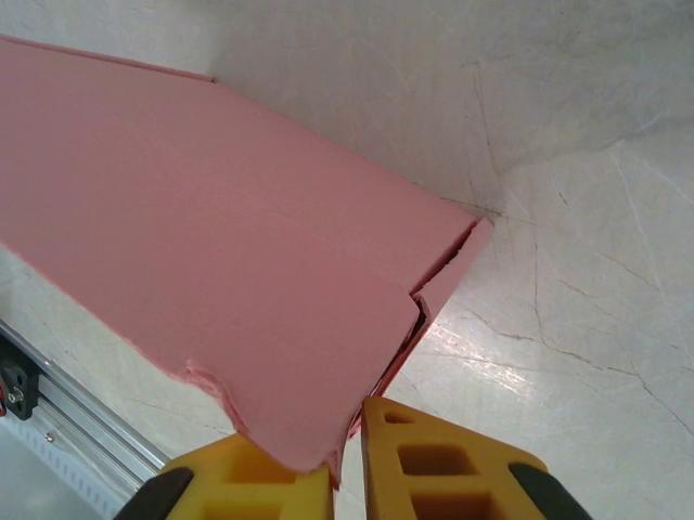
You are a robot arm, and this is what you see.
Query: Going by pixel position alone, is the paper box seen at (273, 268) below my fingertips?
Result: no
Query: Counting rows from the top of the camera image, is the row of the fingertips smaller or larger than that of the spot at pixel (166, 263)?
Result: larger
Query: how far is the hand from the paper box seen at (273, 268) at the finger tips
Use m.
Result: approximately 0.037 m
